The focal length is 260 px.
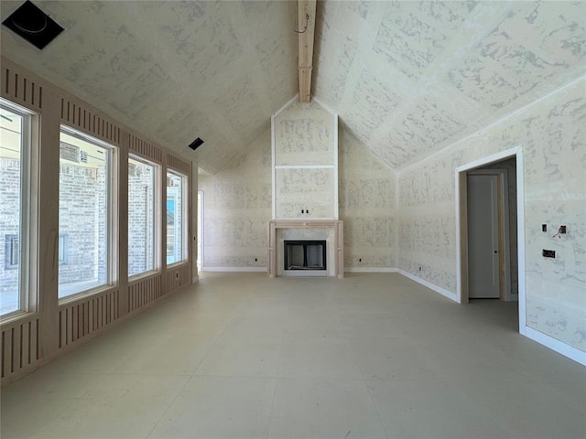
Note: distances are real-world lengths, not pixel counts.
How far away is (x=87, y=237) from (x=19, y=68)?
5.70 ft

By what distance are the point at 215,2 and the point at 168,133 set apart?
2119mm

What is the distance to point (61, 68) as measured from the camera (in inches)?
93.7

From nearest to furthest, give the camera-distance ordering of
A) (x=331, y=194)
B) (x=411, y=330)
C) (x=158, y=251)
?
(x=411, y=330), (x=158, y=251), (x=331, y=194)

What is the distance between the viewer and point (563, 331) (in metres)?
2.51

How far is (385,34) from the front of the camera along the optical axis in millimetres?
3398

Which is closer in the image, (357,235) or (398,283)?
(398,283)

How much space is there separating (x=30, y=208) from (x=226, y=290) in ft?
11.1

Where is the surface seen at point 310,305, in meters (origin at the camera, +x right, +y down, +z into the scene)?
(0.29, 1.41, 4.21)

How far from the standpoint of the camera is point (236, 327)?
323 centimetres

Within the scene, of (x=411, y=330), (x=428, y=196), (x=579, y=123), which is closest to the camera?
(x=579, y=123)

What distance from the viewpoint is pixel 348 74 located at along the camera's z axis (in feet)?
15.7

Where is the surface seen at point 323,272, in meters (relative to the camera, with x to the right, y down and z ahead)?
(0.80, 1.37, 6.63)

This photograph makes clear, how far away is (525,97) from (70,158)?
5.02 meters

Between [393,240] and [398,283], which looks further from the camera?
[393,240]

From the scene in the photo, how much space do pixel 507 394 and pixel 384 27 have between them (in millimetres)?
4113

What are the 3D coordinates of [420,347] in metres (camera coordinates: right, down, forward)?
(1.35, 1.36, 2.69)

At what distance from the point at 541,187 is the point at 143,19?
4.45m

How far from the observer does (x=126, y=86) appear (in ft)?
9.82

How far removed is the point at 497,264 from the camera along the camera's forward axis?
176 inches

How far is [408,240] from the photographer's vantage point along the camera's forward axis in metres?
6.26

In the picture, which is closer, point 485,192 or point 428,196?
point 485,192

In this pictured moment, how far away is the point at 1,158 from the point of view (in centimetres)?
215
